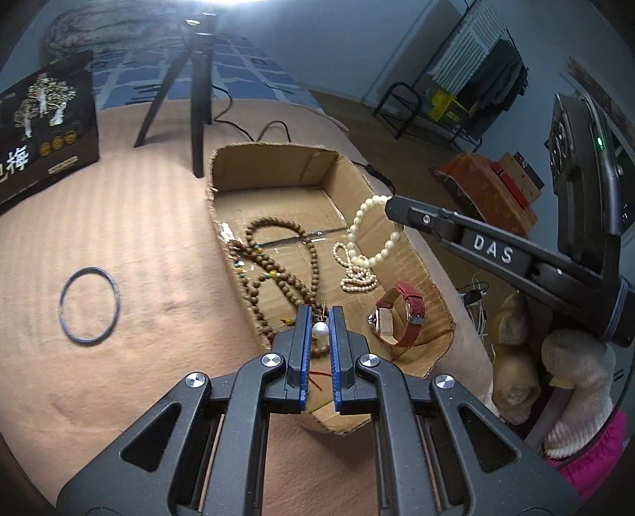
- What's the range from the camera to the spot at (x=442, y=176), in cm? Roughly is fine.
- 145 centimetres.
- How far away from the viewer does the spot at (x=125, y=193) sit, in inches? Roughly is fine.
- 8 inches.
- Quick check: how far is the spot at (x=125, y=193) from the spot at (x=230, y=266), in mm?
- 185 millimetres.
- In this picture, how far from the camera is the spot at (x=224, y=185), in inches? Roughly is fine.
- 10 inches.
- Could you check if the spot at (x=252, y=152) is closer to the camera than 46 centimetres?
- Yes.
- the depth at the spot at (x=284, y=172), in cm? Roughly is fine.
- 29 centimetres.
